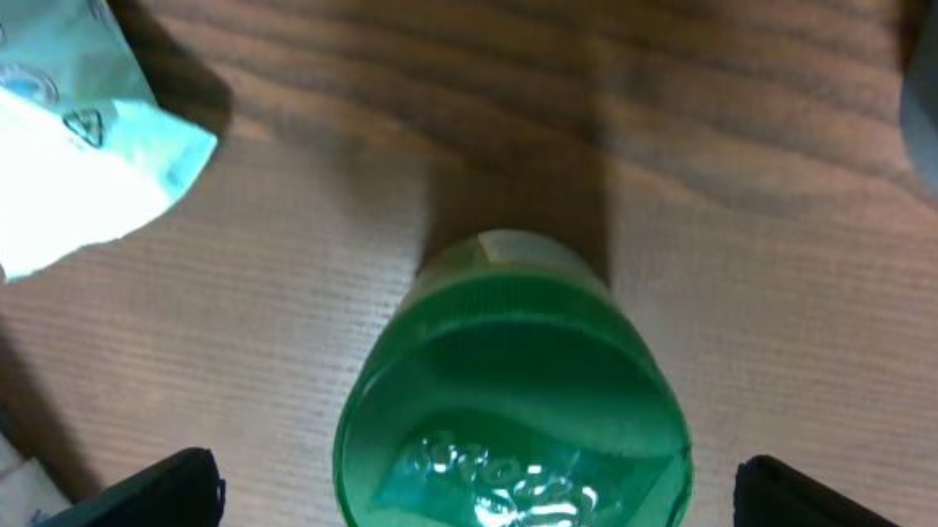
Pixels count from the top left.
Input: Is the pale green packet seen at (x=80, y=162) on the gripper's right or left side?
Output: left
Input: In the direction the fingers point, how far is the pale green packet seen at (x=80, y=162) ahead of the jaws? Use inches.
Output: 2.5in
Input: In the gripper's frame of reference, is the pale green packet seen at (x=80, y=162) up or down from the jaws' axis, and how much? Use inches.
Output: up by 1.7in
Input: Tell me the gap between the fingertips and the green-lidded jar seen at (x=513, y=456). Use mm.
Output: 8mm
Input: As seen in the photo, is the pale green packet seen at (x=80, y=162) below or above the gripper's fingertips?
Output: above
